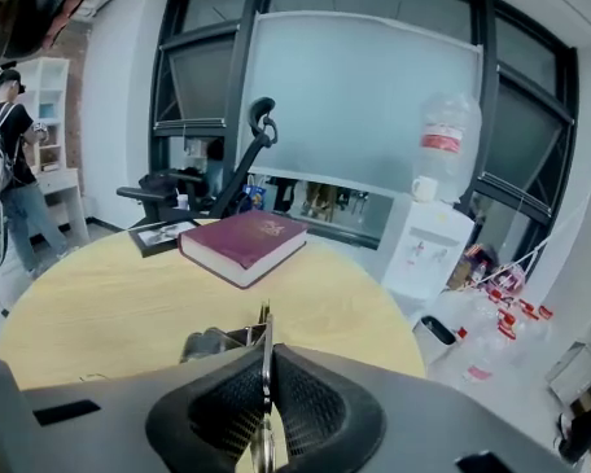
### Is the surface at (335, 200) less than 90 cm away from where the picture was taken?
nope

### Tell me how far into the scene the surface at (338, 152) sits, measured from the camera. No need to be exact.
1.29 m

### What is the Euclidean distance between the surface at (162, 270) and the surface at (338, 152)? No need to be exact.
1.30 m

